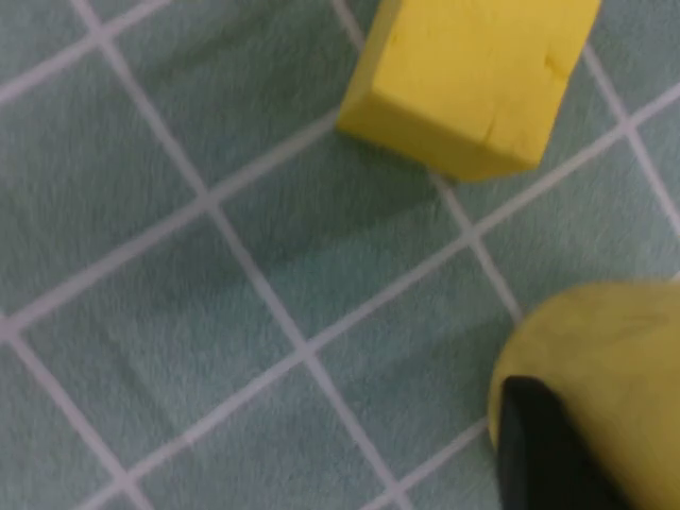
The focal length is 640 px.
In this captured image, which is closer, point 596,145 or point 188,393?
point 188,393

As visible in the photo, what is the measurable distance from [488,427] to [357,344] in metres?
0.077

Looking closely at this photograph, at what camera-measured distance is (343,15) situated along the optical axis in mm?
172

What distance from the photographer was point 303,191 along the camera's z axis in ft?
0.553

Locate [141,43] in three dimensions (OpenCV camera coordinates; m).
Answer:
(-0.050, -0.055, 0.162)

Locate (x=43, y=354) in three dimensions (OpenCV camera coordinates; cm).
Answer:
(-7.1, 2.2, 15.6)

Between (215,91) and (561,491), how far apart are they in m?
0.126

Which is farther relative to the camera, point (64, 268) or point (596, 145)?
point (596, 145)

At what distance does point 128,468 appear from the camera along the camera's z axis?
0.521ft

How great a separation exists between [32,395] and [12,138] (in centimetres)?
6.2

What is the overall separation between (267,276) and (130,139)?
0.048 meters

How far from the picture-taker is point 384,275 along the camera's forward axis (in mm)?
172

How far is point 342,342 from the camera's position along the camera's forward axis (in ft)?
0.557

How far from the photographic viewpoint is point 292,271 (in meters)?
0.167

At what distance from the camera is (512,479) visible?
81mm

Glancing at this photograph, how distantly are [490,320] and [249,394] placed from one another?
6.8 cm

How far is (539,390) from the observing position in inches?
4.13

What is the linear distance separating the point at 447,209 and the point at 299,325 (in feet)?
0.168

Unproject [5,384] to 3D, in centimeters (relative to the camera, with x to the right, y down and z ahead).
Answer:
(-7.9, 2.9, 15.4)

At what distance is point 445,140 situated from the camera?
0.144 metres
